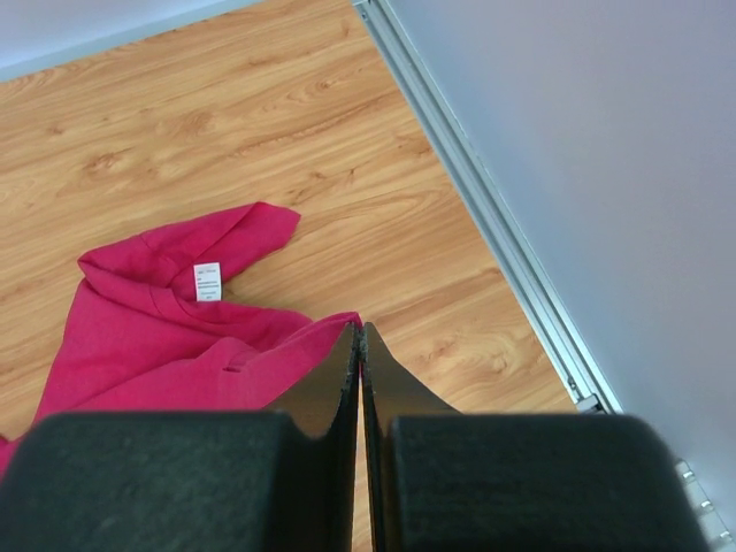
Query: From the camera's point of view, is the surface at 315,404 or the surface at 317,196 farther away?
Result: the surface at 317,196
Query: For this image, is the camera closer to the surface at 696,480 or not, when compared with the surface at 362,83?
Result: yep
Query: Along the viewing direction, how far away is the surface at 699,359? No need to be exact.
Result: 0.38 meters
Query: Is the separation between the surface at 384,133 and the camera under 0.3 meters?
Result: nope
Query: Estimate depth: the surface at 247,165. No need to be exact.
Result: 0.51 meters
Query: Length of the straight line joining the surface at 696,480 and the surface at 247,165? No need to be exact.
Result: 0.58 meters
